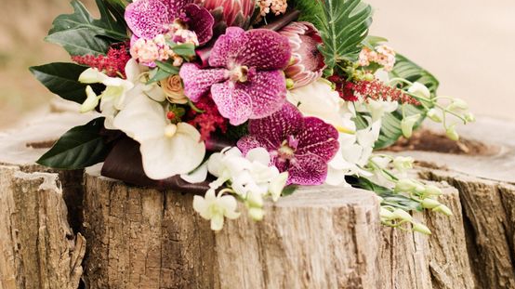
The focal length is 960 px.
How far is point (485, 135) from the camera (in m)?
1.248
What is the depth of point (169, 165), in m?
0.827
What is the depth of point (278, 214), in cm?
80.9
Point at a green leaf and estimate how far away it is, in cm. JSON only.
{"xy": [342, 18], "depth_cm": 89.0}
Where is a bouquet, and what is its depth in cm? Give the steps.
Pixel: (243, 70)
Endpoints: (57, 18), (466, 122)
Apparent size = √((466 - 57)² + (122 - 18)²) = 422 px
Actual size ≈ 38.4 cm
Distance from the camera = focal length · actual size / apparent size = 960 · 38.4 / 422 = 87.4 cm
